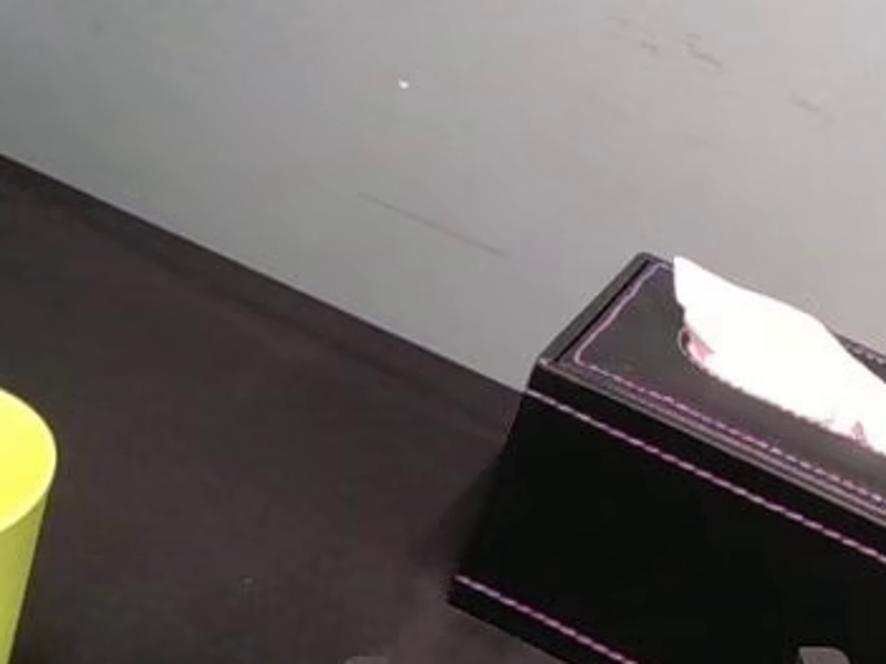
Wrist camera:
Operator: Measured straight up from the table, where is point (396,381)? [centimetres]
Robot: roughly 0.0 centimeters
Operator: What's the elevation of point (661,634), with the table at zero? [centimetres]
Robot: roughly 2.8 centimeters
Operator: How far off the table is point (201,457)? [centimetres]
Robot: roughly 0.0 centimeters
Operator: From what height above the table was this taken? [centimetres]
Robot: roughly 22.4 centimeters
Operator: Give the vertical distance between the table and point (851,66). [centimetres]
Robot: roughly 15.8 centimeters
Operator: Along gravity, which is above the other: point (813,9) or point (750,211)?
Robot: point (813,9)
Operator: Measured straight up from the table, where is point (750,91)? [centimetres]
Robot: roughly 12.3 centimeters
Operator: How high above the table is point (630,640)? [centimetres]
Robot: roughly 2.0 centimeters
